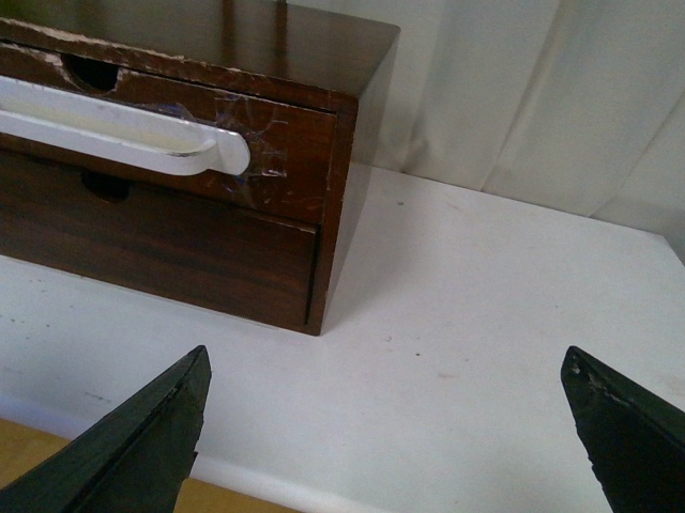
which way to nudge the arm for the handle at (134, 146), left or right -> Left, no doubt.
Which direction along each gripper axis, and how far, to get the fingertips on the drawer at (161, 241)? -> Move 0.155 m left, 0.087 m down and 0.227 m forward.
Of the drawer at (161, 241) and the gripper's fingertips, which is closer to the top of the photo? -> The drawer at (161, 241) is nearer the top of the photo than the gripper's fingertips.
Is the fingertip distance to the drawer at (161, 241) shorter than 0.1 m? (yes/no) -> no
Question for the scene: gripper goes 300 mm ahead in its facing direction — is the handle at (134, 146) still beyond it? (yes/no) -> no
